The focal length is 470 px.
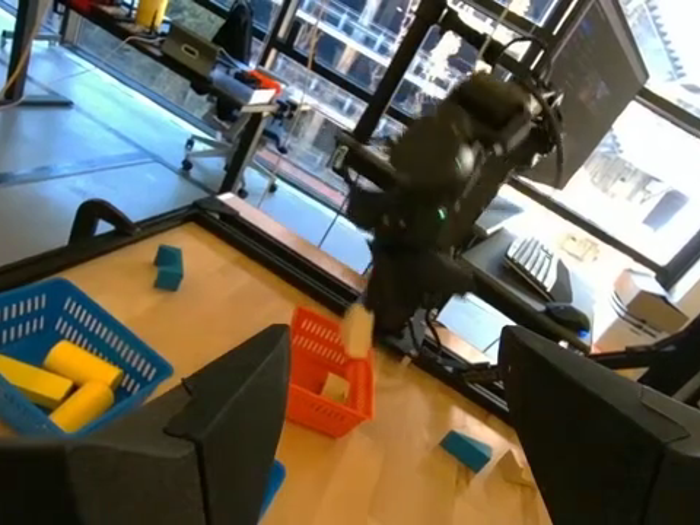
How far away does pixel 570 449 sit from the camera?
0.076 metres

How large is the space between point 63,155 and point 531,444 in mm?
3028

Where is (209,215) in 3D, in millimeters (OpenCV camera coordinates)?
(-236, -79, 792)

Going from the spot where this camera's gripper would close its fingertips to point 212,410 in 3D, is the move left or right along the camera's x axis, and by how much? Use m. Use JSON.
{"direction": "left", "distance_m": 0.029}

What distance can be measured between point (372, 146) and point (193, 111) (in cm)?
281.3

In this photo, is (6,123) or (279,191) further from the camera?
(279,191)

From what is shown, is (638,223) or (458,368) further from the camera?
(638,223)

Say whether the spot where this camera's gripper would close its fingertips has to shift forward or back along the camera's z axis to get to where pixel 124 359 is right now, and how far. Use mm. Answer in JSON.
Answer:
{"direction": "forward", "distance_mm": 334}

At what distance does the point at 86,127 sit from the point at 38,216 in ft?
3.815

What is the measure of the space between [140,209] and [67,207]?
363 millimetres

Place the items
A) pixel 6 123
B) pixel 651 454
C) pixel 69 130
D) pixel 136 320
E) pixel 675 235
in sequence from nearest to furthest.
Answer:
pixel 651 454 < pixel 136 320 < pixel 6 123 < pixel 69 130 < pixel 675 235

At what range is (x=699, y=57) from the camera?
9.328 ft

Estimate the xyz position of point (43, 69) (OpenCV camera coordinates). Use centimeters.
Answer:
(-224.8, -141.5, 342.7)

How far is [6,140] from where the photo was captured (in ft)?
7.991

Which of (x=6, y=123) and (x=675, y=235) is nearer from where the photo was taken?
(x=6, y=123)

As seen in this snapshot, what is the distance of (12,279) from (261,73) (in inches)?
80.61

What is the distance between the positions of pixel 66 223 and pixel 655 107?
3.439 m

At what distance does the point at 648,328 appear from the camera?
300.7cm

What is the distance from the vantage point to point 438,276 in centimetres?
45.5

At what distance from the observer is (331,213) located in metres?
3.372

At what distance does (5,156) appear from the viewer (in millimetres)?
2307

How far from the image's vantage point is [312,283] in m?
0.772

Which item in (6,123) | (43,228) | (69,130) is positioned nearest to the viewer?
(43,228)

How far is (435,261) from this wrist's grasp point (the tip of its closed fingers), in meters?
0.353

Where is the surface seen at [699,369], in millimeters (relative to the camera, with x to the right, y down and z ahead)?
(465, 143, 621)

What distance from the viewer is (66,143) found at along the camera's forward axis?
8.857 feet

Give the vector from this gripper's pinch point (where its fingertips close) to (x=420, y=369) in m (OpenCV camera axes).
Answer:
(0.100, 0.147, 0.625)
